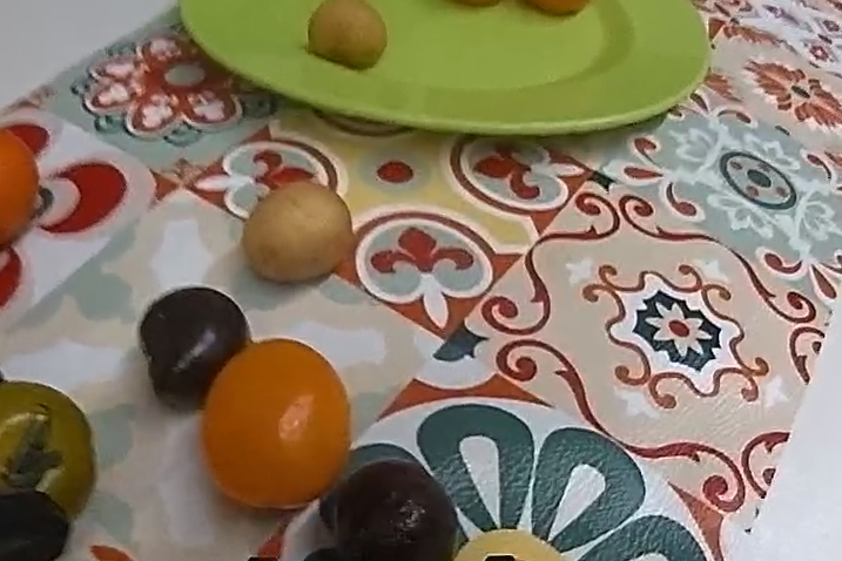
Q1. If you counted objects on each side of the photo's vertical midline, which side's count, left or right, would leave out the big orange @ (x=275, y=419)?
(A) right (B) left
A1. A

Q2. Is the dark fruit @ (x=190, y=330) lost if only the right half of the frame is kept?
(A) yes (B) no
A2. A

